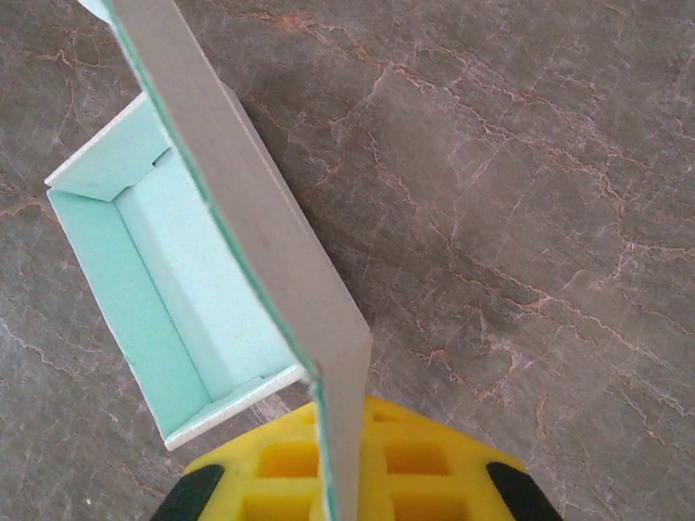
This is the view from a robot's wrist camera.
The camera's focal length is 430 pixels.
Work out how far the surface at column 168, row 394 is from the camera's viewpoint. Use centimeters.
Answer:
I'd estimate 21.4 cm.
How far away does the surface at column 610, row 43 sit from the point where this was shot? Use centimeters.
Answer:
19.6 cm from the camera.
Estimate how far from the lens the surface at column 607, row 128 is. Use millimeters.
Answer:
Around 196 mm.
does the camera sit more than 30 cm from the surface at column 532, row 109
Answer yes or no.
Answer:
No.
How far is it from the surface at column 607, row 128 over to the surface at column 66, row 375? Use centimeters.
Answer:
33.4 cm or so.
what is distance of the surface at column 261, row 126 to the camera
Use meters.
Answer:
Roughly 0.234 m from the viewpoint.
